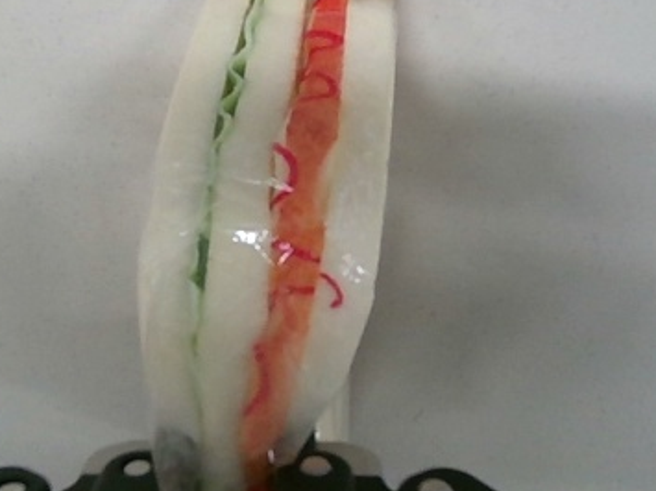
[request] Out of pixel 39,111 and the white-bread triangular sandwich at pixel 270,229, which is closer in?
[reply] The white-bread triangular sandwich at pixel 270,229
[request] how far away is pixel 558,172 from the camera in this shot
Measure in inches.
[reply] 8.0 inches
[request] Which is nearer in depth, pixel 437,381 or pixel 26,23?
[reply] Pixel 26,23
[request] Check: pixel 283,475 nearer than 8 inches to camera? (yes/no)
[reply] Yes
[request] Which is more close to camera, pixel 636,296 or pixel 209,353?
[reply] Pixel 209,353
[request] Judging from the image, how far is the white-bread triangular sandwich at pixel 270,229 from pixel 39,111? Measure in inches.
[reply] 4.0 inches
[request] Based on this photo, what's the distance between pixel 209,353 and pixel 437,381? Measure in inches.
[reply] 4.7 inches
